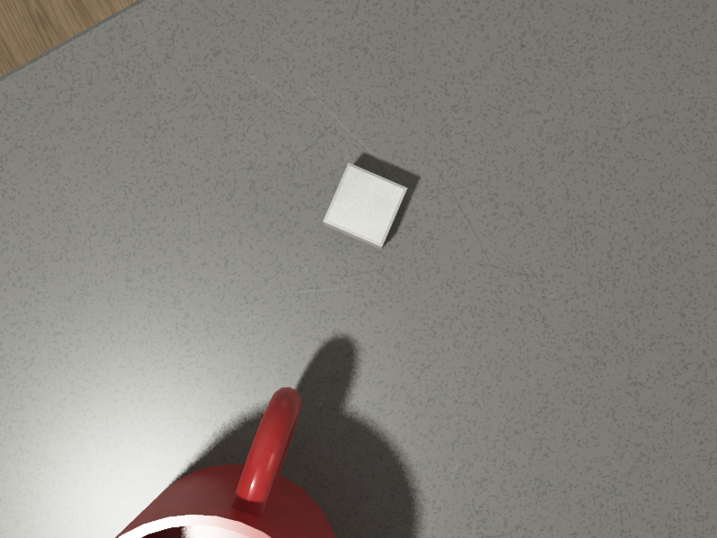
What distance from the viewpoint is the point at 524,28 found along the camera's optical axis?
465 mm

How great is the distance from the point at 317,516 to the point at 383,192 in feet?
0.39

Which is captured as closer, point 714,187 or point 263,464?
point 263,464

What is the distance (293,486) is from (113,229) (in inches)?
4.66

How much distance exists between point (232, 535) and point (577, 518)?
13.0 centimetres

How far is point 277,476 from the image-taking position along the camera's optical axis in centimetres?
43.2

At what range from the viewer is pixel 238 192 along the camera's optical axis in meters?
0.46

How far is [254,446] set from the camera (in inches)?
14.48

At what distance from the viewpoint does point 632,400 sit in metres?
0.46

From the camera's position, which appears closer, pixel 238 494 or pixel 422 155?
pixel 238 494

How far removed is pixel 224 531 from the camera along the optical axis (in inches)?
17.94

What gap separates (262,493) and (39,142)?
17.8cm

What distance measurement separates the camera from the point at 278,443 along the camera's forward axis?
0.37 metres

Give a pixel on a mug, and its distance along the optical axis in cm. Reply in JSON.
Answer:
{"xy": [246, 508], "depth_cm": 36.5}

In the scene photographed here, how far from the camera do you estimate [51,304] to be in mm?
462

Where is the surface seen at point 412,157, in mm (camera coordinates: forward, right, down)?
(464, 21, -42)

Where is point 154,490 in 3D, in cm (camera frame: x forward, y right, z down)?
(46.0, -7.7, 8.4)

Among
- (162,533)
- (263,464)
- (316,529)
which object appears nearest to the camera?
(263,464)
